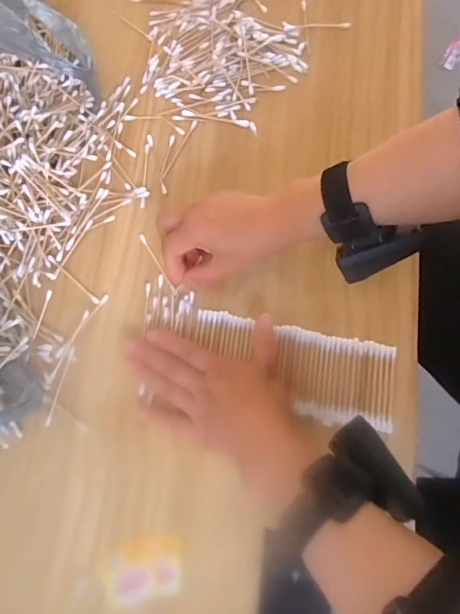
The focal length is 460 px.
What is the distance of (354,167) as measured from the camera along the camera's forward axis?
0.322 meters

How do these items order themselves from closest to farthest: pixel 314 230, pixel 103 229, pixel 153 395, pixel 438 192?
pixel 438 192, pixel 314 230, pixel 153 395, pixel 103 229

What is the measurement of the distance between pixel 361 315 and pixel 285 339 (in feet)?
0.237

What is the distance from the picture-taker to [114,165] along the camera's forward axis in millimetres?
468

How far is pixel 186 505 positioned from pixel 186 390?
97 millimetres

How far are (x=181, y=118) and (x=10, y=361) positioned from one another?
29.5 centimetres

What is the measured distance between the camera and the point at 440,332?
1.405ft

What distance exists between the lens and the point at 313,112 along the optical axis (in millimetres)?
463

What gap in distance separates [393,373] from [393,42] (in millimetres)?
353

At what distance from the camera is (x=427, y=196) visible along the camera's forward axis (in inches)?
12.30

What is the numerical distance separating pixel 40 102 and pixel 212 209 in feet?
0.825

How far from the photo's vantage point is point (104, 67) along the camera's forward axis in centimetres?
49.5

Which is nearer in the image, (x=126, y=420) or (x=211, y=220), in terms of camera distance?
(x=211, y=220)

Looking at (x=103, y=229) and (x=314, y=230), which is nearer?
(x=314, y=230)

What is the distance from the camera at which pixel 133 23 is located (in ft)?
1.667

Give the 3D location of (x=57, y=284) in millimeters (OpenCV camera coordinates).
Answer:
(-167, -23, 448)

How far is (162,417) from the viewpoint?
0.409m

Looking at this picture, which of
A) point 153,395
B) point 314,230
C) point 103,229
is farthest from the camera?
point 103,229

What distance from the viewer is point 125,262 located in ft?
1.485

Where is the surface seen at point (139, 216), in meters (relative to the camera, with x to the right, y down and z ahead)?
(-0.091, -0.092, 0.458)

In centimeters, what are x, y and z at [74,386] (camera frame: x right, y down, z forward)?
(-14.4, 7.3, 43.6)

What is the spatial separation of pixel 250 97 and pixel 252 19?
0.318 feet

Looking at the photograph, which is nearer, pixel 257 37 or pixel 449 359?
pixel 449 359
